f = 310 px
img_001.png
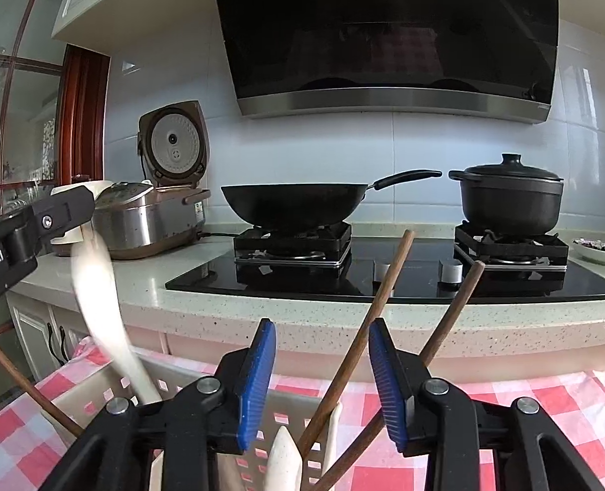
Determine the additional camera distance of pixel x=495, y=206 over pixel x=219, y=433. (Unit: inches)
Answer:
16.6
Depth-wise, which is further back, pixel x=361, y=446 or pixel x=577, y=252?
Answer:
pixel x=577, y=252
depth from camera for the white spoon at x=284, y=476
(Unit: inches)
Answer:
3.8
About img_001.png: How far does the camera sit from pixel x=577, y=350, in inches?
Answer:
10.8
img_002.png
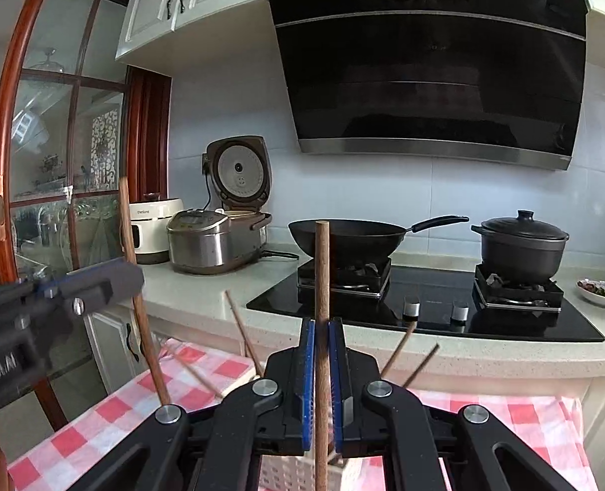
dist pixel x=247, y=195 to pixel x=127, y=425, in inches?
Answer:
35.0
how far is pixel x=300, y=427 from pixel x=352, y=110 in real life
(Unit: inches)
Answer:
36.2
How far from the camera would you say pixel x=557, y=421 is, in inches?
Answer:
12.7
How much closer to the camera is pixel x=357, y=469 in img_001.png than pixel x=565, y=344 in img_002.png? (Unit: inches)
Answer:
7.1
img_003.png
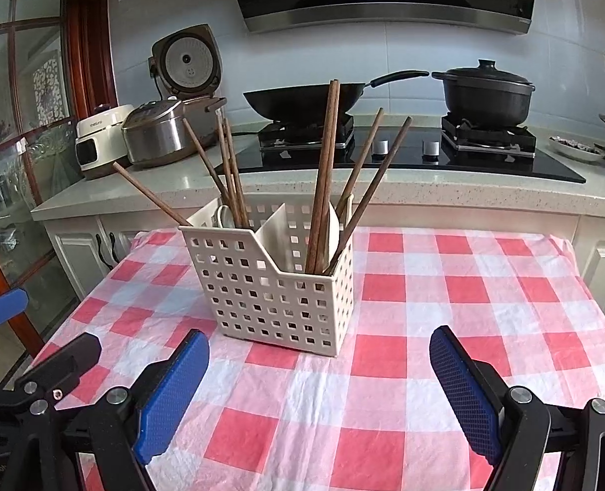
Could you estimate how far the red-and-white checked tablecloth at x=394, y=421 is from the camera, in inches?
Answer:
9.0
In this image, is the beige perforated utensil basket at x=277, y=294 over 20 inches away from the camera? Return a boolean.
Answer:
false
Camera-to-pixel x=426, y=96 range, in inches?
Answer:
35.0
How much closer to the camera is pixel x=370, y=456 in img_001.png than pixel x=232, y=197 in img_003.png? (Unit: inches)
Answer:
3.1
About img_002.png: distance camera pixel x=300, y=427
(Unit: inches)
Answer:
2.7
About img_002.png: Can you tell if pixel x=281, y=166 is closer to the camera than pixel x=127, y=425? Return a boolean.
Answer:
false
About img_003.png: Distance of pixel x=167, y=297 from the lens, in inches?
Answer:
16.8
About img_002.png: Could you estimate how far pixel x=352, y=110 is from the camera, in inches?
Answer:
33.6
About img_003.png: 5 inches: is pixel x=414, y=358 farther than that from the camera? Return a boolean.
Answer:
true
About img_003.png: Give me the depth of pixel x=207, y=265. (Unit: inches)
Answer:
11.4
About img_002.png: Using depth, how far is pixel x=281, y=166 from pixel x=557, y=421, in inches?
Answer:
44.9
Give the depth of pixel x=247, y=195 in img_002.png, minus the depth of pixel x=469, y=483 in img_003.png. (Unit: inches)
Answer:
38.1
